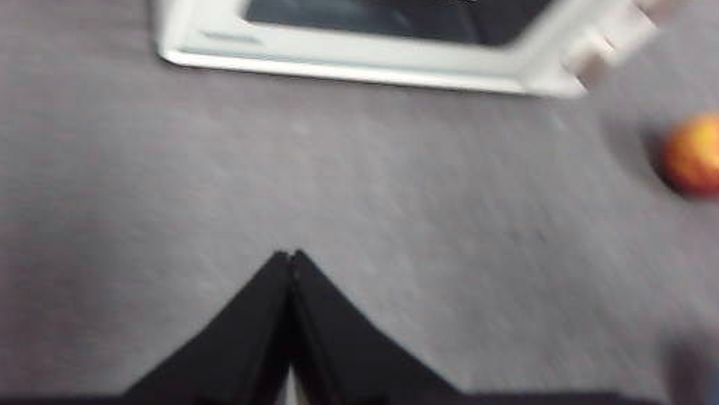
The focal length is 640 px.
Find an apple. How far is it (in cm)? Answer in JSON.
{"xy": [697, 155], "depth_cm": 55.3}
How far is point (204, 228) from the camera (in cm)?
40.9
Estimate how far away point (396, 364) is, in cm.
8.5
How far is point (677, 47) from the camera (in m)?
0.72
